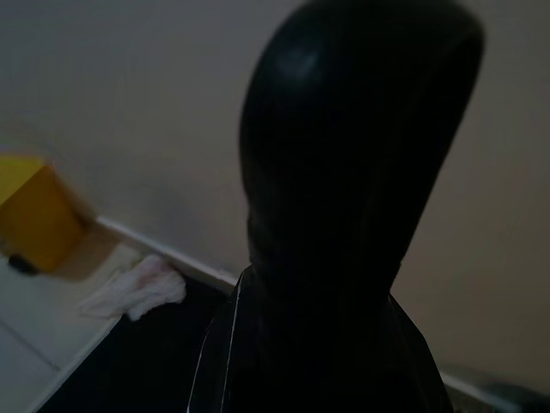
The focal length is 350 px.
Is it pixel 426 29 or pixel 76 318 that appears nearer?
pixel 426 29

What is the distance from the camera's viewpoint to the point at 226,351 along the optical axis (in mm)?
66

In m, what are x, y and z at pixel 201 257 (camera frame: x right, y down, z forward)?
(-0.168, 0.127, 0.815)

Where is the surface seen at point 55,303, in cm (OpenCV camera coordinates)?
(-57.3, 26.2, 91.2)

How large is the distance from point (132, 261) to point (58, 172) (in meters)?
0.301

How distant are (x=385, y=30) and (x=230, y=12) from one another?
31.6 cm

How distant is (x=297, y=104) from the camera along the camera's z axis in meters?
0.076

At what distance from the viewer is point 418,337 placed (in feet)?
0.246

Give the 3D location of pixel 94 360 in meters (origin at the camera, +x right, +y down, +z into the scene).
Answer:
(-0.408, 0.360, 0.794)

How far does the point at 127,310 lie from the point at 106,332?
0.069 metres

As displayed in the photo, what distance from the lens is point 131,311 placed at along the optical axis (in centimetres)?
84.8

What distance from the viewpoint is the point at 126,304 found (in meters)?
0.853

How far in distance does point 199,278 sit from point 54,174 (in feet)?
1.576

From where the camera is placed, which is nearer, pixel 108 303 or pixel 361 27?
pixel 361 27

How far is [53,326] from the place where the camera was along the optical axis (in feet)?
2.850

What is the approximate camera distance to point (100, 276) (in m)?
0.947

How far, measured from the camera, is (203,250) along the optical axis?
785 mm

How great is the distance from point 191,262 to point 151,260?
11.2 centimetres

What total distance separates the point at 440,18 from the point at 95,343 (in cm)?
95.1

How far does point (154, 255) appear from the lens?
88.8 centimetres
